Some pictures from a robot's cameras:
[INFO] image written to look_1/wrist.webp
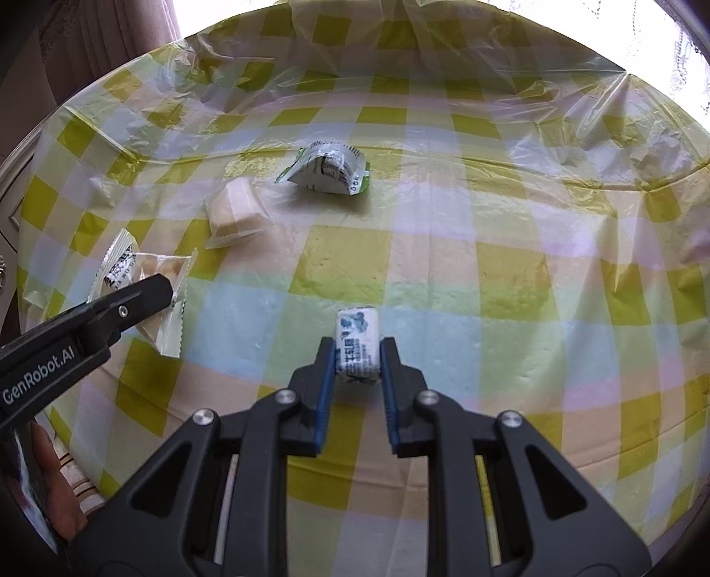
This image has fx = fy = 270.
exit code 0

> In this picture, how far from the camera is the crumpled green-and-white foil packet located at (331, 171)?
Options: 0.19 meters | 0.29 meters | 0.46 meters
0.19 meters
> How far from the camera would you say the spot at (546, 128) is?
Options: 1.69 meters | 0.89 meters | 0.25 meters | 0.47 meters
0.25 meters
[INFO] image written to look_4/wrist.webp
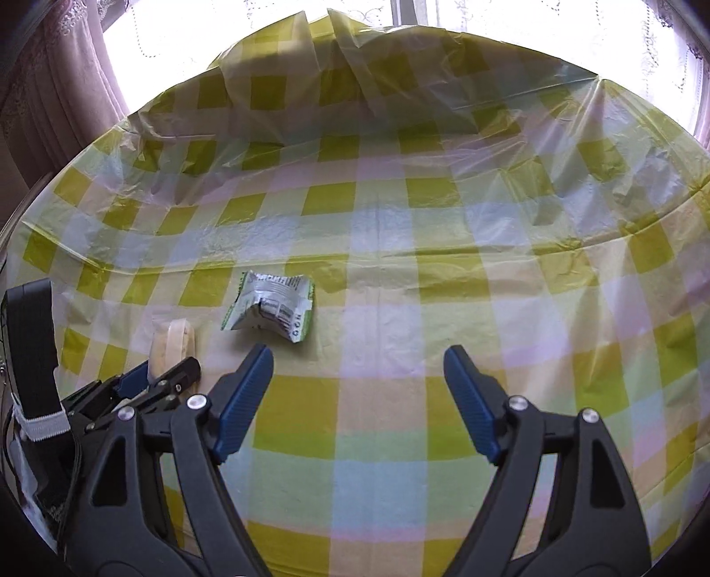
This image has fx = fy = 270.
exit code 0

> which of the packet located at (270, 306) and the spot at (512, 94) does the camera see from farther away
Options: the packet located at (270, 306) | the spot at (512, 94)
the spot at (512, 94)
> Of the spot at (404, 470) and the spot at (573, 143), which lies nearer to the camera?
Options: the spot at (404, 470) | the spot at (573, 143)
the spot at (404, 470)
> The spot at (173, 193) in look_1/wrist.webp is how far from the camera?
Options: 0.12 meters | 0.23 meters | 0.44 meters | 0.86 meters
0.23 meters
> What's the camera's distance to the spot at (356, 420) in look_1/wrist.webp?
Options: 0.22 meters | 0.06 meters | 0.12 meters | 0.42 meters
0.12 meters
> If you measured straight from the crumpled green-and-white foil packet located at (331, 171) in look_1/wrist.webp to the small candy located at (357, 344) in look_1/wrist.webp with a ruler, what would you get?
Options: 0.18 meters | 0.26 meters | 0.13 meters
0.13 meters
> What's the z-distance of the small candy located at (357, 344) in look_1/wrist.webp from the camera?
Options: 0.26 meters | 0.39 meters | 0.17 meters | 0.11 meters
0.11 meters
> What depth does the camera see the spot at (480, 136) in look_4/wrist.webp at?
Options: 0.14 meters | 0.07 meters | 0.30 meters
0.30 meters
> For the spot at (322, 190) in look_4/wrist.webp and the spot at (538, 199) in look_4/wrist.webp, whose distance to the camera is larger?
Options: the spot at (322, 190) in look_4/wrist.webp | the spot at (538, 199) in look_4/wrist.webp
the spot at (322, 190) in look_4/wrist.webp
